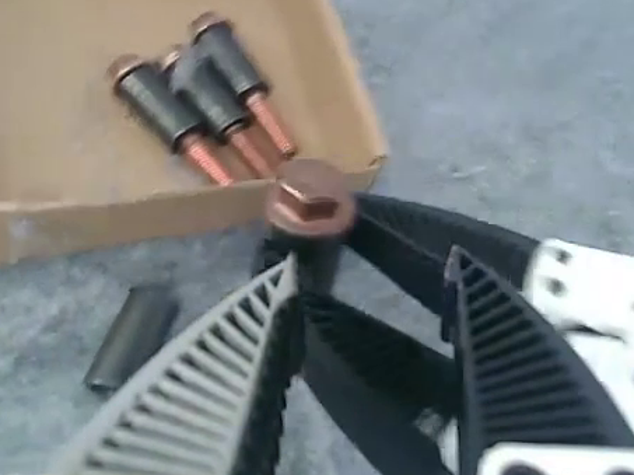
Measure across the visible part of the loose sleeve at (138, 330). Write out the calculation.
Actual size: about 4.1 cm
Endpoints: (105, 394), (164, 283)
Apparent size = sqrt((164 - 105)^2 + (394 - 283)^2) = 126 px
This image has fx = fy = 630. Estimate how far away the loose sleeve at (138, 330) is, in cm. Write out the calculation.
Distance from the camera = focal length * actual size / apparent size = 630 * 4.1 / 126 = 20.5 cm
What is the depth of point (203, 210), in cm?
21.2
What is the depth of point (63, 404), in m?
0.194
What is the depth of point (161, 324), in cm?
20.4
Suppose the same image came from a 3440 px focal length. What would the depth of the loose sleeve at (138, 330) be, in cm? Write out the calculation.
Distance from the camera = focal length * actual size / apparent size = 3440 * 4.1 / 126 = 111.9 cm
